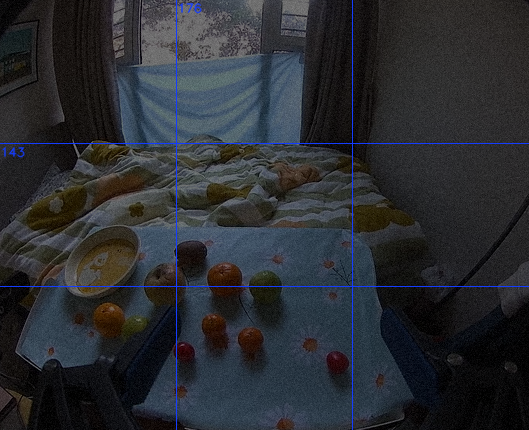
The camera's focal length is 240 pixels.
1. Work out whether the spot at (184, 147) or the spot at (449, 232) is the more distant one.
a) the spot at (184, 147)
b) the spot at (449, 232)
a) the spot at (184, 147)
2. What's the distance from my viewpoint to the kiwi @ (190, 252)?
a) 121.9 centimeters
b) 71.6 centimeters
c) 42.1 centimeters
c) 42.1 centimeters
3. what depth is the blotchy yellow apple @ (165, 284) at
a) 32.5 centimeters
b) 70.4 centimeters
a) 32.5 centimeters
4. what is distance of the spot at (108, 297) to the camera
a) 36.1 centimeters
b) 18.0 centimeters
a) 36.1 centimeters
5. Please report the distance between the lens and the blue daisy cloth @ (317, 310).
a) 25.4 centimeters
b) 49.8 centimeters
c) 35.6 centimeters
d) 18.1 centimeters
c) 35.6 centimeters
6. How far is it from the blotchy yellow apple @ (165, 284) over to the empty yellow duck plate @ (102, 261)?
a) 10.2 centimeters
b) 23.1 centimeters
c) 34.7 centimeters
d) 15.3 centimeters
b) 23.1 centimeters
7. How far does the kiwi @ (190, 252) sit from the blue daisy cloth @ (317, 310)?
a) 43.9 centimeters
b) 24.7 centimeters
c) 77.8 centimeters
b) 24.7 centimeters
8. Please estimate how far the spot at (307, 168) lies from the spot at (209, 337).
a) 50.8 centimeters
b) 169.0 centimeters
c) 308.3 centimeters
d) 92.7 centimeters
d) 92.7 centimeters
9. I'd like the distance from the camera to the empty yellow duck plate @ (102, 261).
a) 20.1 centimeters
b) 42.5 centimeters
b) 42.5 centimeters
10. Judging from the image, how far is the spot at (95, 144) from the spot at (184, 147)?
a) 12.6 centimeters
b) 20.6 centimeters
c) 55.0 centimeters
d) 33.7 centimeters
c) 55.0 centimeters
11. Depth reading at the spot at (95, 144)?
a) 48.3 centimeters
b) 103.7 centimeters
b) 103.7 centimeters
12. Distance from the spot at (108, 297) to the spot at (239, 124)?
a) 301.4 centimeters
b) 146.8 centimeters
b) 146.8 centimeters
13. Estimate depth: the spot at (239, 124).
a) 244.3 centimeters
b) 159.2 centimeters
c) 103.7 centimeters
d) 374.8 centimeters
b) 159.2 centimeters
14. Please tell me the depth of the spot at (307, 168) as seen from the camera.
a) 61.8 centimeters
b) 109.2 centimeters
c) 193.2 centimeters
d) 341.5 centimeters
b) 109.2 centimeters
